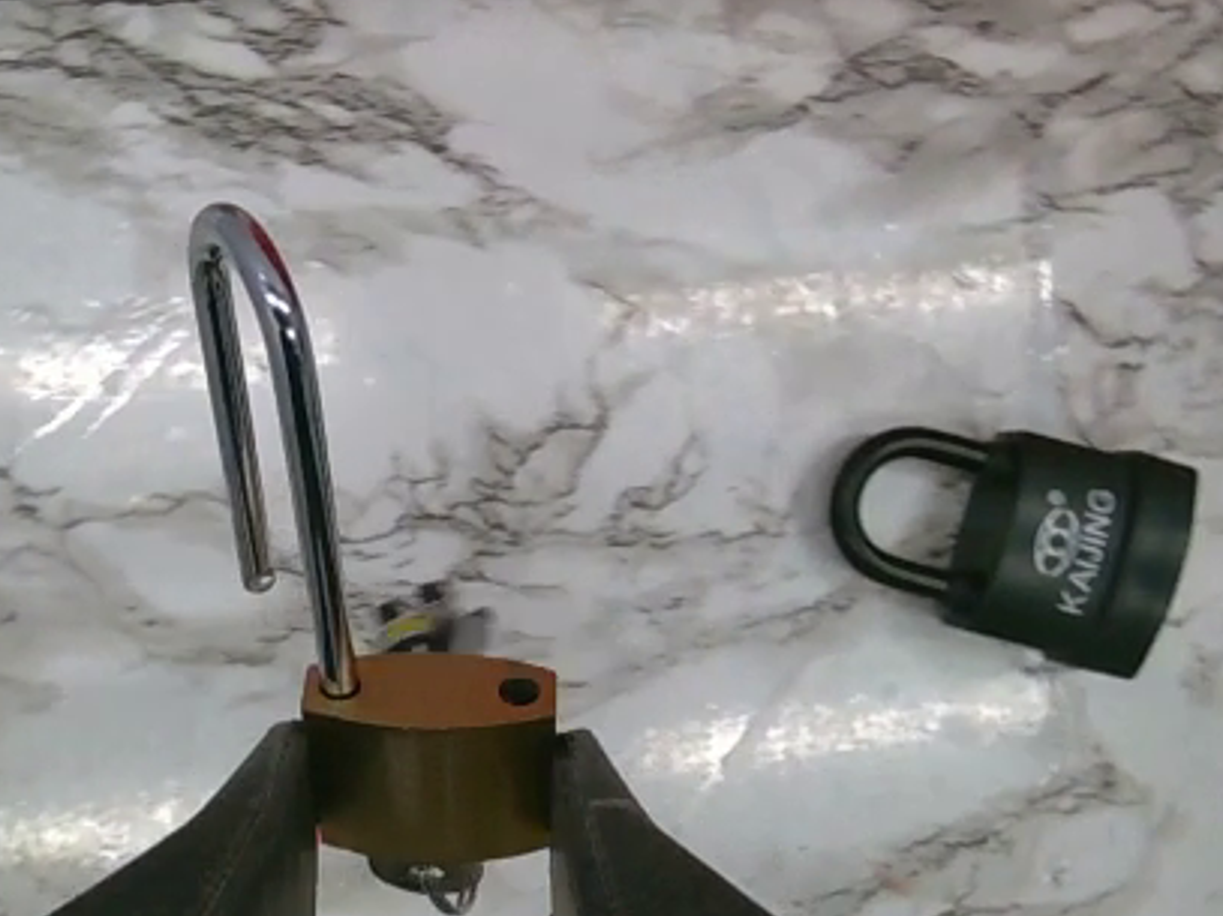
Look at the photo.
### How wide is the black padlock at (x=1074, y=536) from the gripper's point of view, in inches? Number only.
2.0

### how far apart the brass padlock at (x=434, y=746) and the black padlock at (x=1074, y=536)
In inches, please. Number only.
8.7

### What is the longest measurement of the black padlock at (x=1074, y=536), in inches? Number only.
3.5

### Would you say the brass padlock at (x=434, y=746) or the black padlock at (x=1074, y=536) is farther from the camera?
black padlock

